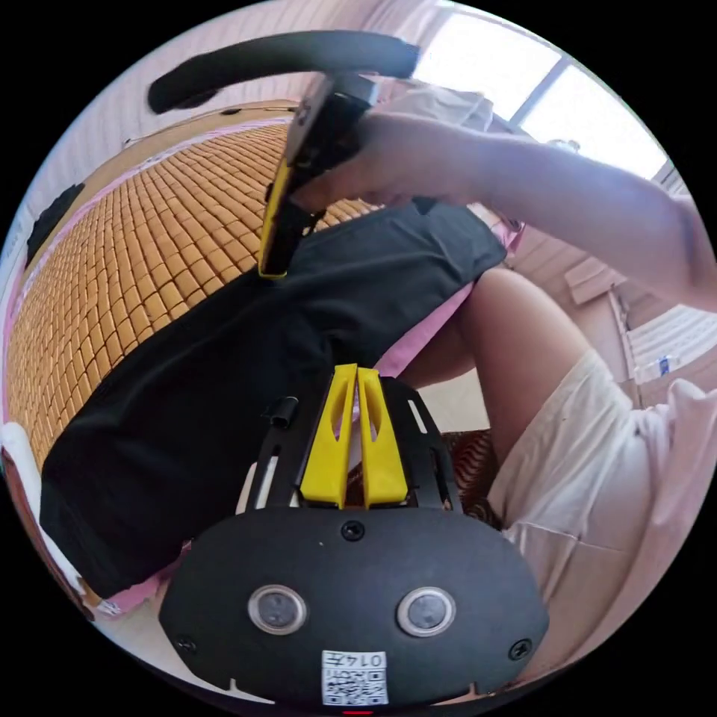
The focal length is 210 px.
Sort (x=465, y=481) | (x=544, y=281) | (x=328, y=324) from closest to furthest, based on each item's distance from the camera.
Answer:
(x=328, y=324) → (x=465, y=481) → (x=544, y=281)

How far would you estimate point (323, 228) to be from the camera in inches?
10.43

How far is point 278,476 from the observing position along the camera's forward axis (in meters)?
0.063

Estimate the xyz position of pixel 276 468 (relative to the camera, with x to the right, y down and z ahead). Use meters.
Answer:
(-0.030, 0.036, 0.065)

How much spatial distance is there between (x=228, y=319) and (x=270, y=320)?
4.4 cm

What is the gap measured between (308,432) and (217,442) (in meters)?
0.138

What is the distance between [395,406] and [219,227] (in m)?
0.341

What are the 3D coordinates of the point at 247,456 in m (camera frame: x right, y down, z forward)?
(-0.102, 0.081, 0.161)

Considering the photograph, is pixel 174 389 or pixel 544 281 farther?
pixel 544 281

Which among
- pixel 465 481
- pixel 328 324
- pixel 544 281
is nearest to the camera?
pixel 328 324

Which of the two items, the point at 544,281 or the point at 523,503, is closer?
the point at 523,503

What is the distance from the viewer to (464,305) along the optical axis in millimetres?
374

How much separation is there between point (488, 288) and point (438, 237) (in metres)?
0.132

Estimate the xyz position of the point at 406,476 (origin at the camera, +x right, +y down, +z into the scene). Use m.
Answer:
(0.015, 0.038, 0.066)

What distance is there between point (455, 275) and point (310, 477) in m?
0.370

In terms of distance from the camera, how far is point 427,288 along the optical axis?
0.286 metres

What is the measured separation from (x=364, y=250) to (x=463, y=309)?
0.229m

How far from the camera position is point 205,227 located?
0.725 ft

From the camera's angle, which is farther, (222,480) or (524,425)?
(524,425)

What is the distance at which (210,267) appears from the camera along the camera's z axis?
0.677ft

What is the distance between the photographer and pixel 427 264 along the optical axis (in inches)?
11.68

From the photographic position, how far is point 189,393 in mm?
155

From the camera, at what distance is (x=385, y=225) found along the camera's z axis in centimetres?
30.0
